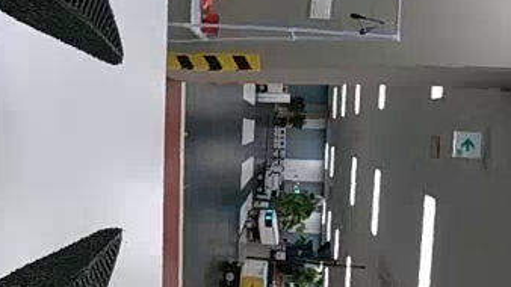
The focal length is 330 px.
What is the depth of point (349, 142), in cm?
920.2
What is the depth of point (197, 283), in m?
3.888
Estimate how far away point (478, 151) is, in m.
2.777
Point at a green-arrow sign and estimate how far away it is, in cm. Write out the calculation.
Pixel: (469, 145)
Edge pixels: (467, 132), (467, 157)
Span in the image = 157 - 132 = 25 px
Actual span ≈ 22.1 cm
Distance from the camera = focal length * actual span / span in the image = 330 * 22.1 / 25 = 291.7 cm
